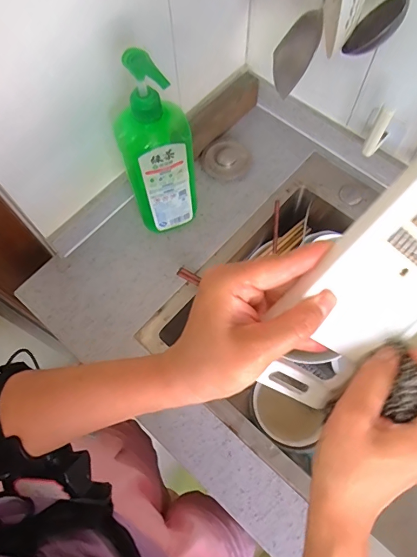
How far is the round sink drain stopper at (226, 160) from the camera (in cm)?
68.3
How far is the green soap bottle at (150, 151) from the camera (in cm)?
53.2
